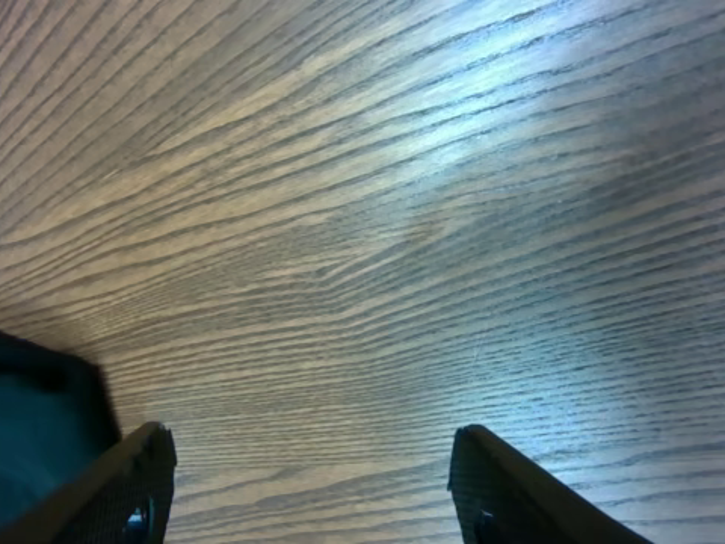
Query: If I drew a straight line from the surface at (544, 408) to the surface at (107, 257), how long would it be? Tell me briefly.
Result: Looks like 21.0 cm.
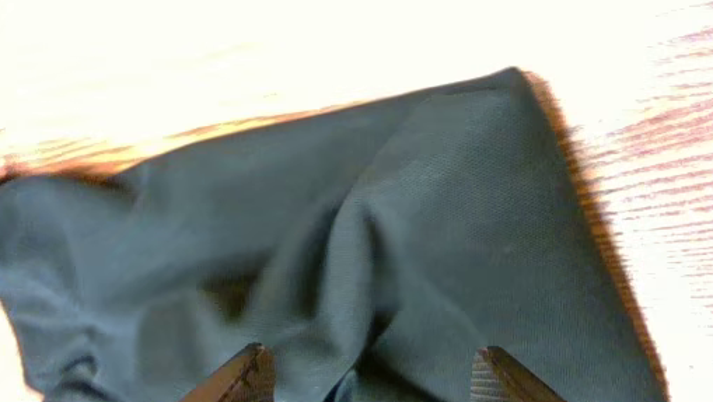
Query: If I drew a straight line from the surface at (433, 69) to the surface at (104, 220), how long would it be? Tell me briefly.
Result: Looks like 18.4 cm.
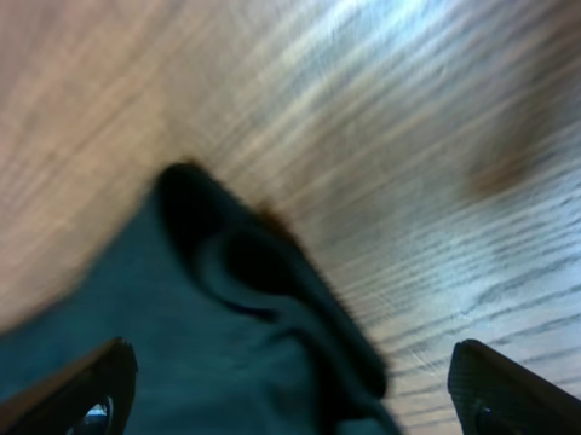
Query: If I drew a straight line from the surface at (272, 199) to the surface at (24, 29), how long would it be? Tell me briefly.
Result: Looks like 12.2 cm.
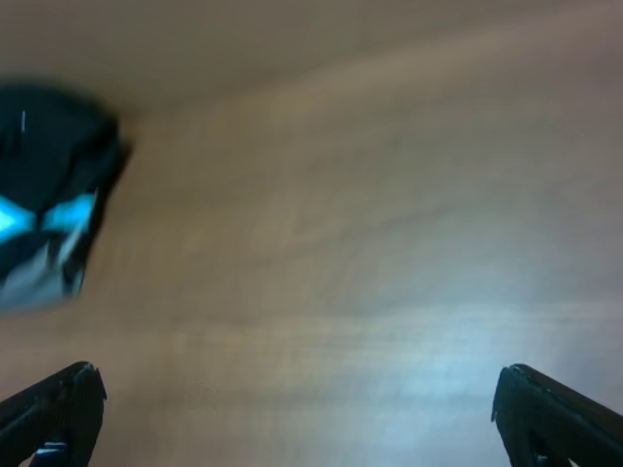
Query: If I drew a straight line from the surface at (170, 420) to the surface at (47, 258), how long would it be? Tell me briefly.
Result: Looks like 27.7 cm.
